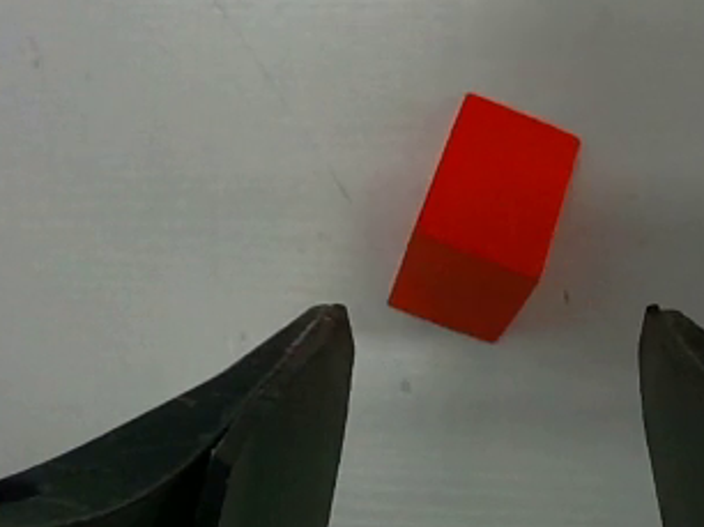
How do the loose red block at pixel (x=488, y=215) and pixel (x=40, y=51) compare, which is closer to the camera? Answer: the loose red block at pixel (x=488, y=215)
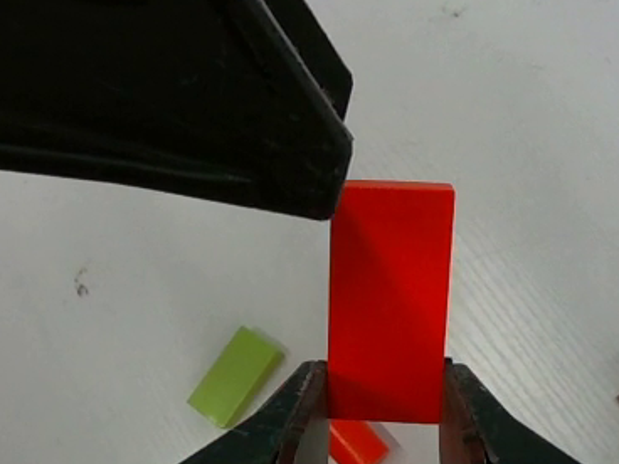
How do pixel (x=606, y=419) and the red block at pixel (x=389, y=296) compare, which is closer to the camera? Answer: the red block at pixel (x=389, y=296)
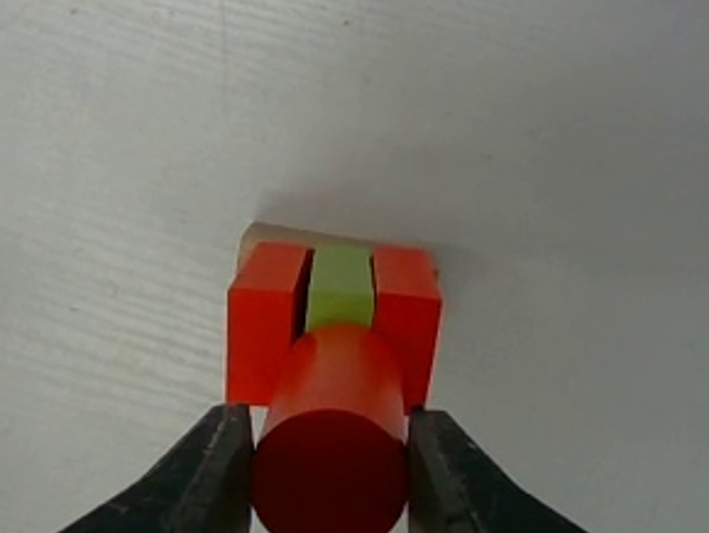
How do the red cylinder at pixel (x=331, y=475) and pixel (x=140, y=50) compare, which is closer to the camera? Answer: the red cylinder at pixel (x=331, y=475)
